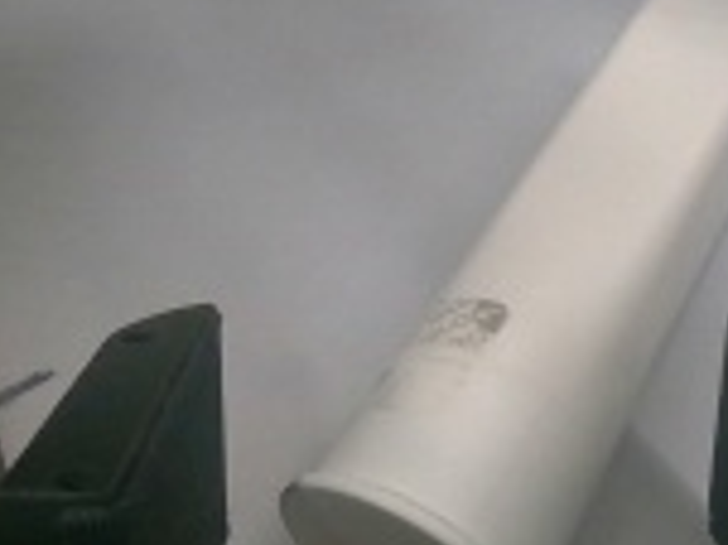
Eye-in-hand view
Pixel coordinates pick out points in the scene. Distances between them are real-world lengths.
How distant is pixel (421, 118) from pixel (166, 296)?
4.7 centimetres
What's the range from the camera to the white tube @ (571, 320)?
10.2 centimetres
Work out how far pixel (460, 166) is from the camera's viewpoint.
14.9 centimetres
